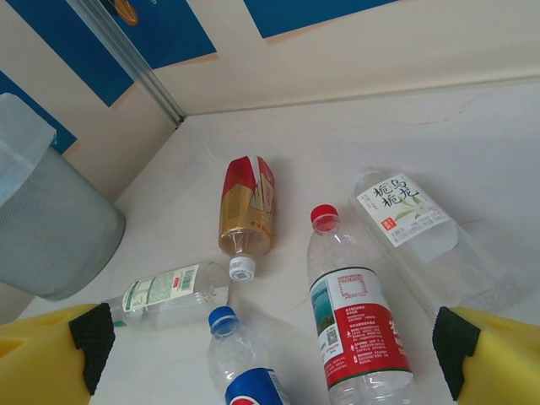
Q1. If this shot were printed on clear film and looked at from the front, would the blue Pepsi bottle @ (240, 375) appear on the right or left of the red-white bottle @ (364, 359)?
A1. left

Q2. Is the gripper's right side, from the camera's view, the side facing the white-labelled bottle @ (165, 299)?
A2. no

Q3. A rope from the camera is just long enough to reach the white-labelled bottle @ (165, 299). Would it reach the red-white bottle @ (364, 359) too?
A3. yes

Q4. Wiping the photo from its right edge toward its left edge, which gets reached sooner, the white-labelled bottle @ (165, 299) or the red-white bottle @ (364, 359)?
A4. the red-white bottle

Q5. With only the camera's flash as light, would the white-labelled bottle @ (165, 299) receive more flash light than the red-white bottle @ (364, 359)?
A5. no

